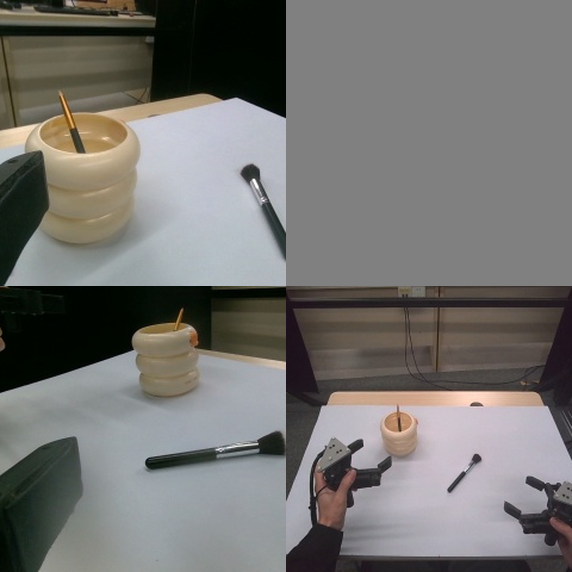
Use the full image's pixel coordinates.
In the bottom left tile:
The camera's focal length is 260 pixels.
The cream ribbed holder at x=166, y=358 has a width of 9.5 centimeters.
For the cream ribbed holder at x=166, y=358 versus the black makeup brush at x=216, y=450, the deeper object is the cream ribbed holder.
